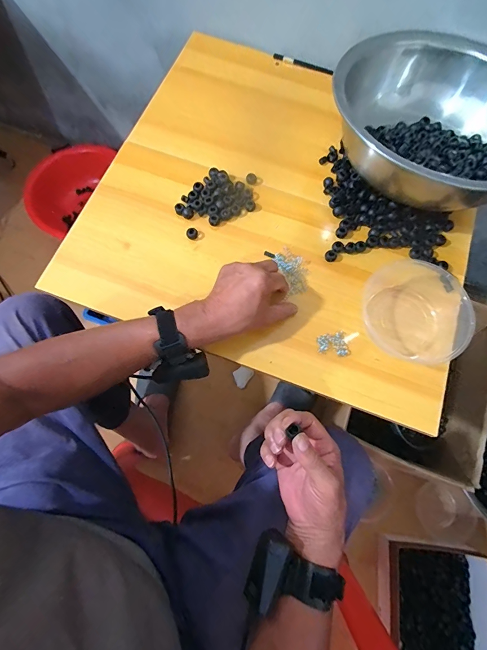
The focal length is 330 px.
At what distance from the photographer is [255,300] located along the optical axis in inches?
15.67

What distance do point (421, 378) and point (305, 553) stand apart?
10.30 inches

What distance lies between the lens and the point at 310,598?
33.2cm

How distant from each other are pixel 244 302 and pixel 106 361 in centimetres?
17.0

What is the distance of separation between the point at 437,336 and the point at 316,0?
1.952 ft

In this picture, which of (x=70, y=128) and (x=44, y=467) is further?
(x=70, y=128)

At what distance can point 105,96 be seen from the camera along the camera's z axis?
867 millimetres

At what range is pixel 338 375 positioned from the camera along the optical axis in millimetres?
448

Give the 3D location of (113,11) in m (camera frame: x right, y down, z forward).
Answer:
(-0.276, -0.666, 0.702)

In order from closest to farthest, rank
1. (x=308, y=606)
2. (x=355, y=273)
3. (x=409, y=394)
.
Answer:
(x=308, y=606)
(x=409, y=394)
(x=355, y=273)

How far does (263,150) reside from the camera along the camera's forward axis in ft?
1.81

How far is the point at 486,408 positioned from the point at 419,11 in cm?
74.6

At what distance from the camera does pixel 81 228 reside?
493mm

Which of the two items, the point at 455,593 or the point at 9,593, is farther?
the point at 455,593

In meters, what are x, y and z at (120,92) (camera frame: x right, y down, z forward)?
(-0.310, -0.585, 0.832)

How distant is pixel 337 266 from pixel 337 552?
1.188 ft

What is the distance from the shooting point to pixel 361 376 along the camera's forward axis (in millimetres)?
448

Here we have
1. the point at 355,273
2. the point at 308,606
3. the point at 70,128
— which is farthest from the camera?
the point at 70,128

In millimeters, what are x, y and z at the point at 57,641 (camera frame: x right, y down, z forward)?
(-130, 221, 232)

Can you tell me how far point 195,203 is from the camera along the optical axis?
0.51 metres

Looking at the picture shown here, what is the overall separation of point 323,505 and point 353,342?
21.5 cm

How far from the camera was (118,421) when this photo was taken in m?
0.69

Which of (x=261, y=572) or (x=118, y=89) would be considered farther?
(x=118, y=89)
